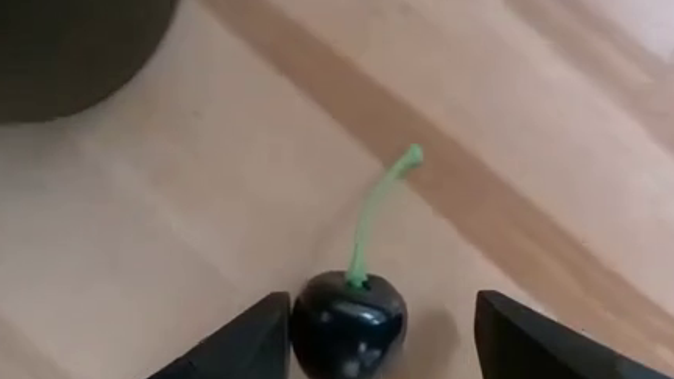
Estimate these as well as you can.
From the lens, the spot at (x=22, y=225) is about 12.4 centimetres away.
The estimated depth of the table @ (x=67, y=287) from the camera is 12.3 centimetres.
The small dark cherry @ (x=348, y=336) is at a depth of 9.6 centimetres.
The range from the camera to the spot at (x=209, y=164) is 12.1 centimetres.
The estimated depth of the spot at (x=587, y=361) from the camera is 7.0 centimetres.
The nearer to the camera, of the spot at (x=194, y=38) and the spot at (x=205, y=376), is the spot at (x=205, y=376).
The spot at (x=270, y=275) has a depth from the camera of 12.0 centimetres.
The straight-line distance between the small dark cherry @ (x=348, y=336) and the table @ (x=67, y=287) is 7.3 centimetres.
